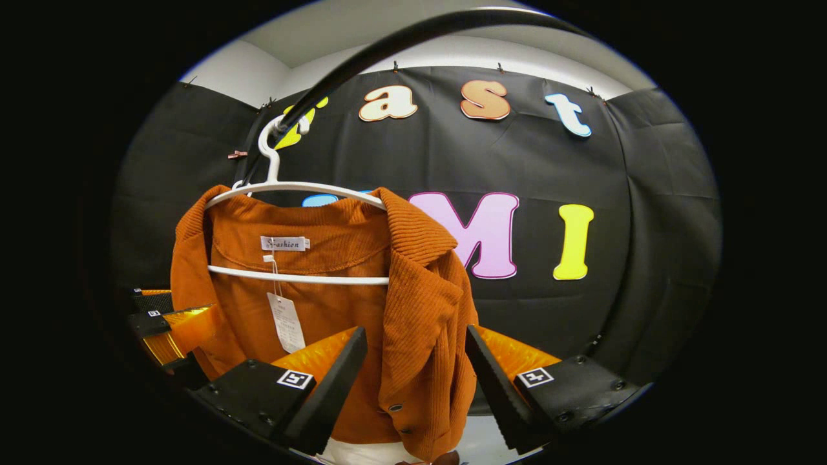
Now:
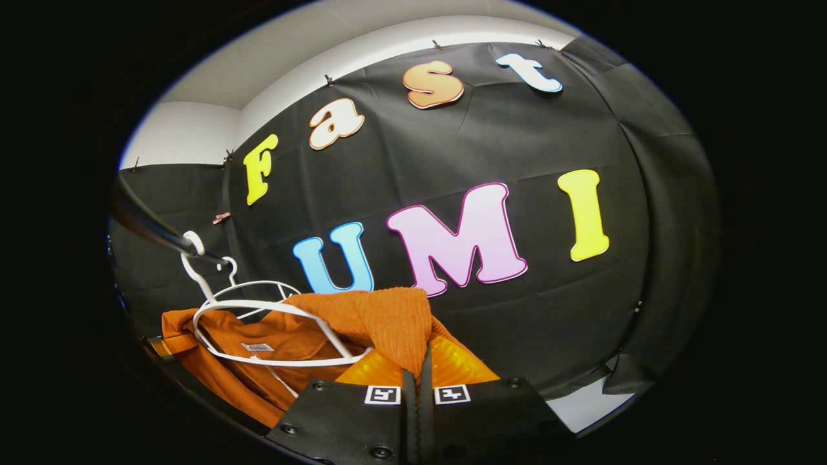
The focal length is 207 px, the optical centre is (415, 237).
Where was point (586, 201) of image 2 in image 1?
[578, 232]
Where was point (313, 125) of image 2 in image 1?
[367, 99]
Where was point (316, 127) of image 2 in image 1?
[369, 102]
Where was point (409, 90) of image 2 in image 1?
[464, 99]
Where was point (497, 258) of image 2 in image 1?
[493, 257]
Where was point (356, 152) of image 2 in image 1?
[400, 134]
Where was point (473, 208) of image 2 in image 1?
[486, 209]
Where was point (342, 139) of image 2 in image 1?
[391, 119]
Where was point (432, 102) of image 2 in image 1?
[479, 115]
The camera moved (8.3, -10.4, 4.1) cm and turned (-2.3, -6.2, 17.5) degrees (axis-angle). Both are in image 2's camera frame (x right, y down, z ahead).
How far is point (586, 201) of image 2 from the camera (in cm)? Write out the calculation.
Same point in image 1: (578, 232)
Lens distortion: too large to triangulate
Depth: about 44.8 cm
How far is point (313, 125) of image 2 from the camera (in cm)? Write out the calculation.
Same point in image 1: (367, 99)
Lens distortion: too large to triangulate
Depth: about 64.9 cm
